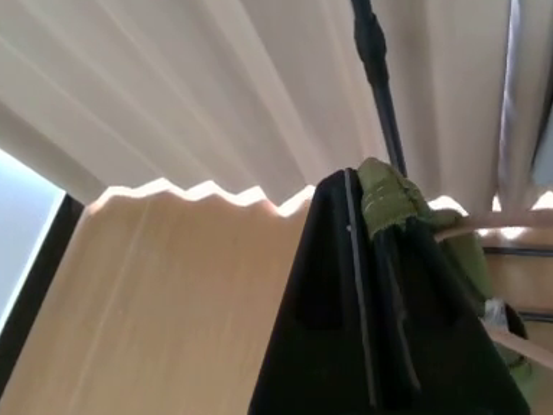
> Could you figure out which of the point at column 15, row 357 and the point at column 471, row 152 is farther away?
point at column 15, row 357
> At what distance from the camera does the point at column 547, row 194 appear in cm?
107.3
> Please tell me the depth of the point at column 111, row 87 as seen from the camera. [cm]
114.3
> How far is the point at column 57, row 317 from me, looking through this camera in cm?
158.2
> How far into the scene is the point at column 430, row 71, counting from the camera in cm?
88.5
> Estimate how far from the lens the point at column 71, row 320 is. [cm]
155.7
